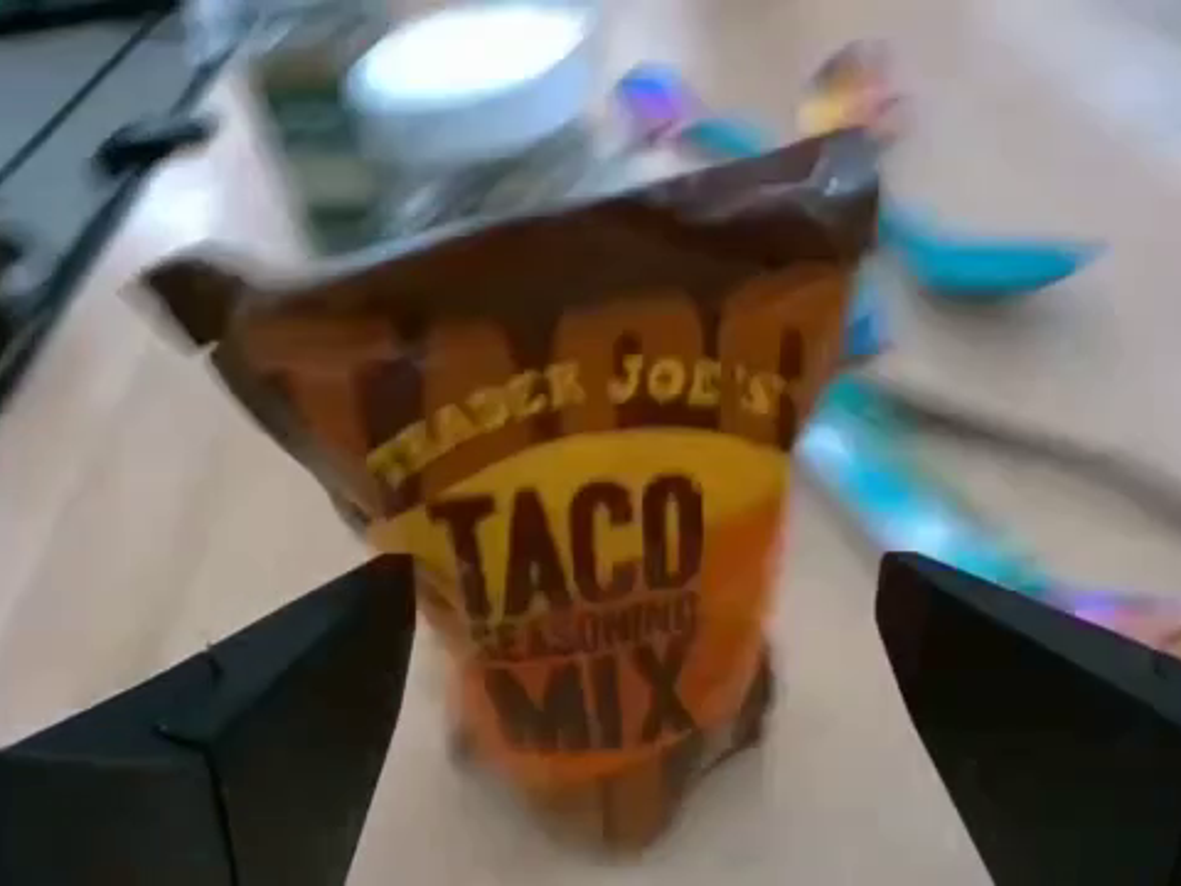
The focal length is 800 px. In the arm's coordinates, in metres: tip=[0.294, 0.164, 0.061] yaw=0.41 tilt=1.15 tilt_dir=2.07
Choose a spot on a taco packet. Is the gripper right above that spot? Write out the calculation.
Taco packet: at (601, 481)
Where the gripper would land: (645, 581)
Gap right in the picture ≈ -0.003 m
Gap up in the picture ≈ -0.001 m
Picture right, in the arm's axes = (cos(yaw), sin(yaw)) = (cos(0.41), sin(0.41)) = (0.917, 0.399)
Picture up, in the arm's axes = (-sin(yaw), cos(yaw)) = (-0.399, 0.917)
Move = gap right * picture right + gap up * picture up = -0.003 * (0.917, 0.399) + (-0.001) * (-0.399, 0.917) = (-0.002, -0.002) m
Target = tip + move = (0.294, 0.164) + (-0.002, -0.002) = (0.292, 0.162) m
Distance to move = sqrt((-0.002)^2 + (-0.002)^2) = 0.003 m
Lined up (within 0.02 m)? 0.003 < 0.02, so yes
